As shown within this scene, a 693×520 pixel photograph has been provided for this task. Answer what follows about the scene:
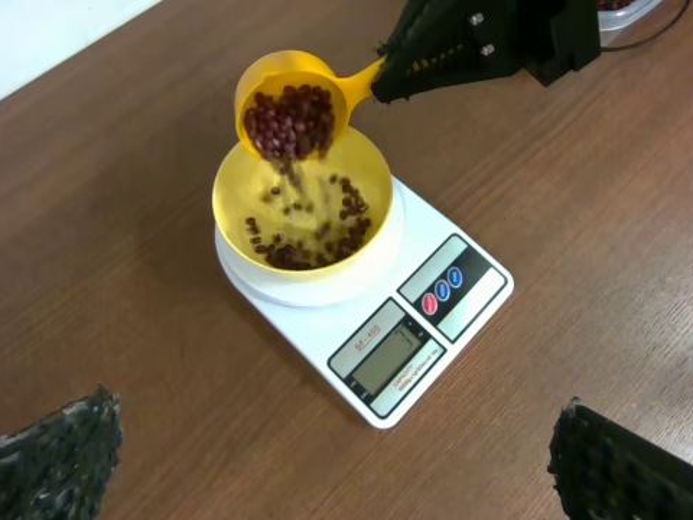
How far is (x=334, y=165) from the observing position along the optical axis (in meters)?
0.36

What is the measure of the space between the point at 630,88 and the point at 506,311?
0.27 metres

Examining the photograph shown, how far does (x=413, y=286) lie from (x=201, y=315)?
0.17m

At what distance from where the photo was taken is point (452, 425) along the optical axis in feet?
1.08

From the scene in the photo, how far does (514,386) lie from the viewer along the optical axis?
0.34m

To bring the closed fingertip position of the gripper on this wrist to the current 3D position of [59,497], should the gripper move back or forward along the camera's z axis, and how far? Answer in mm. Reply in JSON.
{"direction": "back", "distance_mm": 17}

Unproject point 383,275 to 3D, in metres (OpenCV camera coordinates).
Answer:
(0.027, 0.011, 0.349)

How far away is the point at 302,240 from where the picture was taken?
0.34m

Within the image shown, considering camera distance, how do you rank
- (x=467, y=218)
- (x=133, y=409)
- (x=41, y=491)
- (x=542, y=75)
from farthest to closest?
(x=467, y=218) > (x=133, y=409) > (x=542, y=75) > (x=41, y=491)

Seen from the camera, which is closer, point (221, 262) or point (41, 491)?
point (41, 491)

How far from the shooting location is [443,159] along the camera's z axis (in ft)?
1.38

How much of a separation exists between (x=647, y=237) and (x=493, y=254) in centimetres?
13.0

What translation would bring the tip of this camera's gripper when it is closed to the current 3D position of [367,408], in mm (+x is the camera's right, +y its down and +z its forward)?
(16, 67, 223)

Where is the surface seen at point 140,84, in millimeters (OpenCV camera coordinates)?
(-206, -176, 466)

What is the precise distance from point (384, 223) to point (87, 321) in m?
0.25

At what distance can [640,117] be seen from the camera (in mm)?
434

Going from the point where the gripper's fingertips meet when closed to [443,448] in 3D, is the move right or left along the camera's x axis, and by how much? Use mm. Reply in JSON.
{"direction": "right", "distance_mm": 69}

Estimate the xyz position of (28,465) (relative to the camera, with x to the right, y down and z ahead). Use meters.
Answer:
(-0.047, 0.030, 0.068)

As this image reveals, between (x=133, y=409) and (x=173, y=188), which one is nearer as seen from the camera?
(x=133, y=409)

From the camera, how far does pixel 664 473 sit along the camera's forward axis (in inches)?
2.68

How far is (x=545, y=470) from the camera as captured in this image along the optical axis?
0.32 meters

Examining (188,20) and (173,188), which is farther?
(188,20)

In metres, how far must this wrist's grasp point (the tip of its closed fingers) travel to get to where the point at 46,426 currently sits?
0.05

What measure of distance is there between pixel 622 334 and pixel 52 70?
1.912ft

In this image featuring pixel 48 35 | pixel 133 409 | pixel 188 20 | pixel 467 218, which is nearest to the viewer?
pixel 133 409

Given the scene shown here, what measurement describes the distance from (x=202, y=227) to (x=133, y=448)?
0.580 feet

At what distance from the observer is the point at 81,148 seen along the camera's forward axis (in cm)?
43.4
